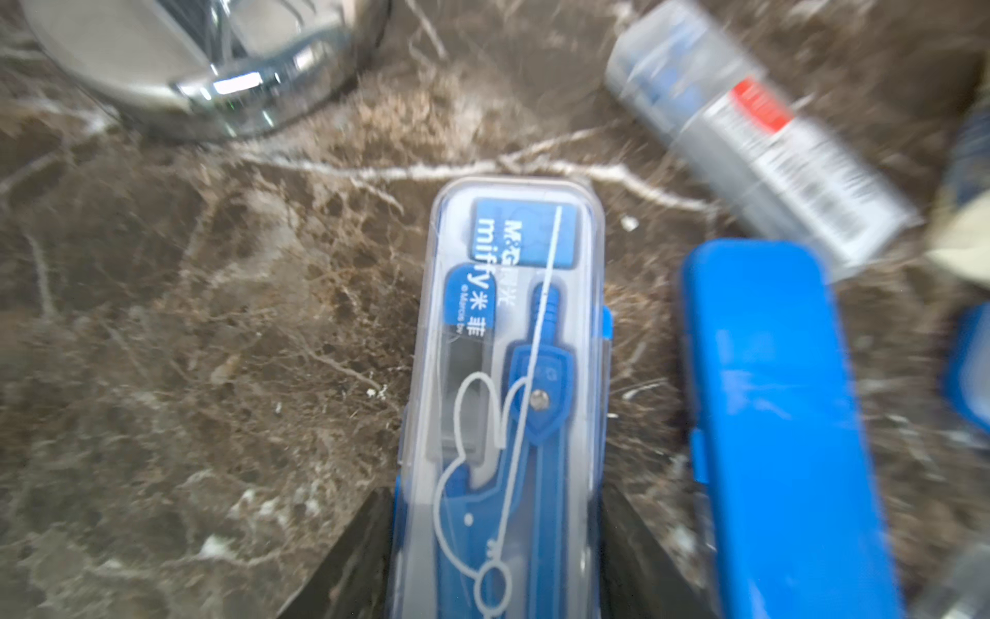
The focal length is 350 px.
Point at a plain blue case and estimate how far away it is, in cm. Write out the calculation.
Location: (777, 429)
Edges: (693, 452), (860, 419)
Apparent span = sqrt((860 - 693)^2 + (452 - 419)^2) = 170 px
True span: about 5.4 cm
Depth = focal length * true span / apparent span = 350 * 5.4 / 170 = 11.1 cm
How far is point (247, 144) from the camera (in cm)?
14.6
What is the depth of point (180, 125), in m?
0.140
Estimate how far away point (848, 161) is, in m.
0.132
